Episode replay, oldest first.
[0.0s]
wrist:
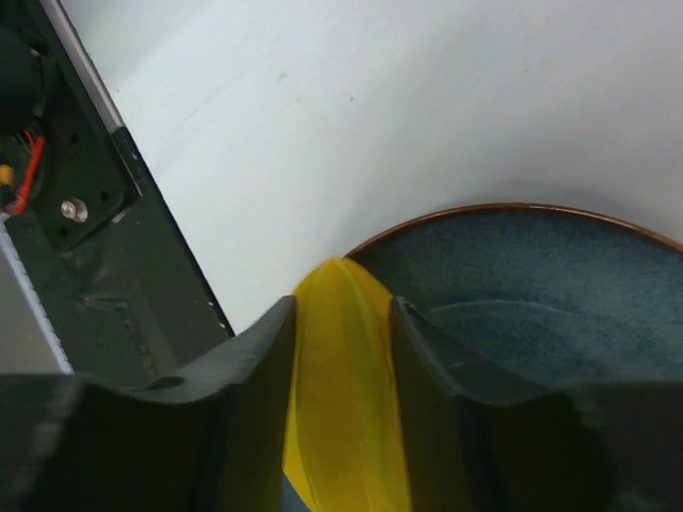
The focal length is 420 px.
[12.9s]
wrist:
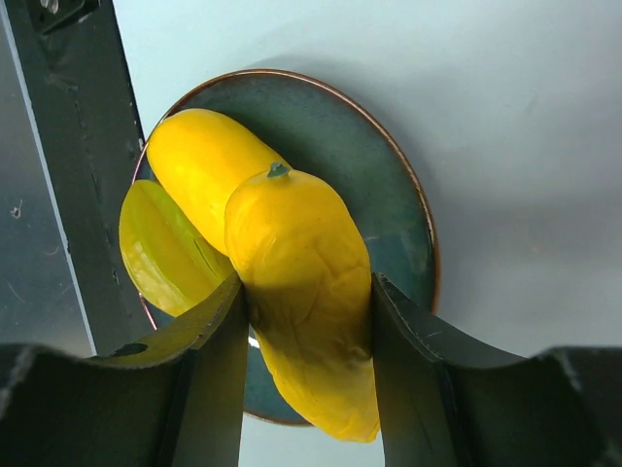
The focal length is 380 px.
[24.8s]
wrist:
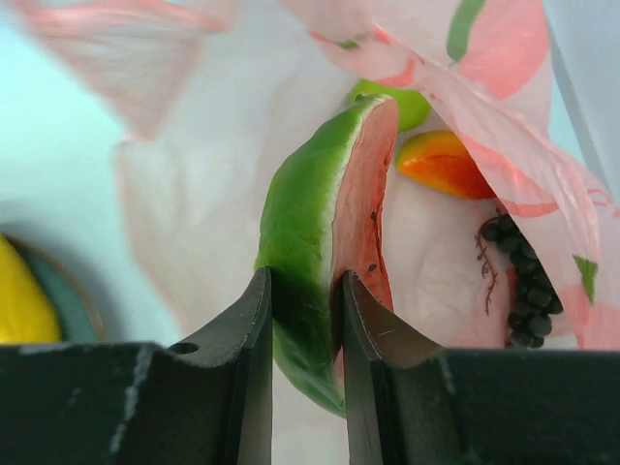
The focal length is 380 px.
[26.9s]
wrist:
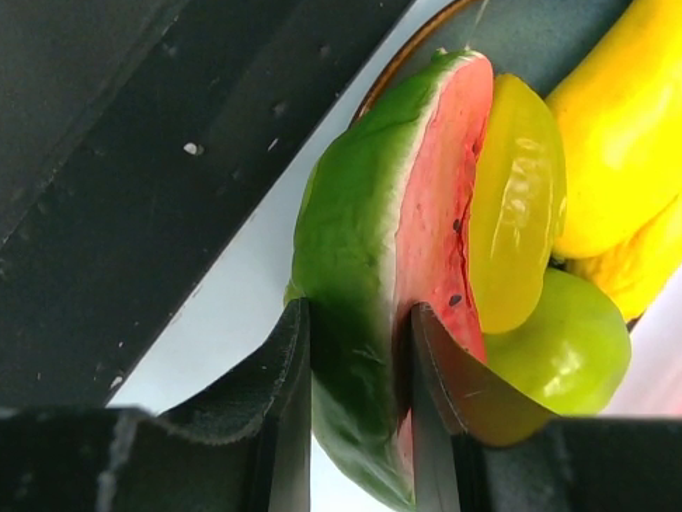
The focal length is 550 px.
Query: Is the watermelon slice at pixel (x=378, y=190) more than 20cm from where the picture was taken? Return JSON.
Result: {"answer": false}
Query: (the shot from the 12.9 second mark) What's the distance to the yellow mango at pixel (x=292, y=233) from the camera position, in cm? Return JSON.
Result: {"answer_cm": 11}
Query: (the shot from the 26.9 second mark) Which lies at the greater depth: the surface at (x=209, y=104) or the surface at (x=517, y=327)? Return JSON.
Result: {"answer": "surface at (x=517, y=327)"}
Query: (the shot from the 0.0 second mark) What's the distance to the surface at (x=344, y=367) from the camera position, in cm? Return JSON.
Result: {"answer_cm": 13}
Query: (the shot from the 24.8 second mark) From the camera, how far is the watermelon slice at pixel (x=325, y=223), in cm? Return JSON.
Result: {"answer_cm": 13}
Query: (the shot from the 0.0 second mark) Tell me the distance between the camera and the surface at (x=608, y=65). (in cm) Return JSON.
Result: {"answer_cm": 16}
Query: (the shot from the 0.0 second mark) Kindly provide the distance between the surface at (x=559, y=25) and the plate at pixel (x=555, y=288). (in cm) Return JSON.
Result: {"answer_cm": 11}
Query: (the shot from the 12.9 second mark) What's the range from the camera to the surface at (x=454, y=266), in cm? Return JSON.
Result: {"answer_cm": 21}
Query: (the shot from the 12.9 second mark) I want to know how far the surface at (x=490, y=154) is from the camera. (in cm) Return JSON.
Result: {"answer_cm": 19}
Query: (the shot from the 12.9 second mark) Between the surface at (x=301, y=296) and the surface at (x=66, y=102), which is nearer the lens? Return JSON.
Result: {"answer": "surface at (x=301, y=296)"}
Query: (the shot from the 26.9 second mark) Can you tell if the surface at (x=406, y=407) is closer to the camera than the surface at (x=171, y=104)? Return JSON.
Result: {"answer": true}
